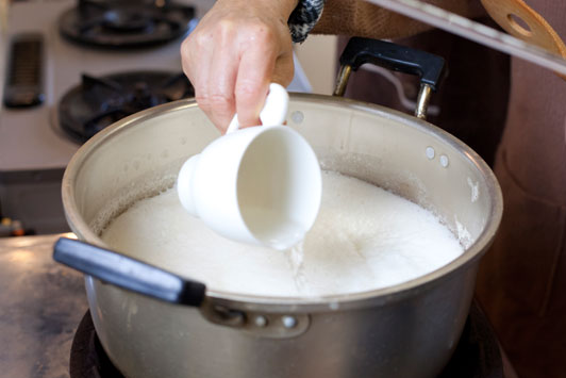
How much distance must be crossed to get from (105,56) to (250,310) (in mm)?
1070

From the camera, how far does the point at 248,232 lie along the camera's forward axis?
1.76 ft

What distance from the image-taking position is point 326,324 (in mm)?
431

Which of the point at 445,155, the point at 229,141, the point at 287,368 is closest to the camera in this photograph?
the point at 287,368

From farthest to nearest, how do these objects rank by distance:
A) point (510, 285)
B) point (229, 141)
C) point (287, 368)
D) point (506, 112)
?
point (506, 112)
point (510, 285)
point (229, 141)
point (287, 368)

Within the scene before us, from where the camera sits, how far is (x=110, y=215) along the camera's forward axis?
0.69 m

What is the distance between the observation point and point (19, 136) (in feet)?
3.60

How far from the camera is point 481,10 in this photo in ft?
2.88

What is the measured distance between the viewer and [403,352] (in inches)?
18.8

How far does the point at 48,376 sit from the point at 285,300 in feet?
1.15

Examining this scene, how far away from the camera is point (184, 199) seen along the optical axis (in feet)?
1.88

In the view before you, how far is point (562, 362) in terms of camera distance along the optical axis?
0.89 metres

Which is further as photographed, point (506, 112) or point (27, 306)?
point (506, 112)

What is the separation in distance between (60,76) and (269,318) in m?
1.02

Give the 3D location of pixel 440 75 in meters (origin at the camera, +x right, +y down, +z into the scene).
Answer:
(0.16, -0.11, 0.64)

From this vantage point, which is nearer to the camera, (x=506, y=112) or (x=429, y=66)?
(x=429, y=66)

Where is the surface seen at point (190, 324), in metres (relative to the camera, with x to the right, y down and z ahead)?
(-0.06, 0.09, 0.44)

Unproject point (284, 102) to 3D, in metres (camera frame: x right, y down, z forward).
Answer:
(0.00, -0.07, 0.55)

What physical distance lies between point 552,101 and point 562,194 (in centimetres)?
12

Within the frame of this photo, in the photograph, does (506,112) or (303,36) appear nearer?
(303,36)

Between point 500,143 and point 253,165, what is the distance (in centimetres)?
61

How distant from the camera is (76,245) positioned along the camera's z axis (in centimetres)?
43

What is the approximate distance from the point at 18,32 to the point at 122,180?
95 centimetres
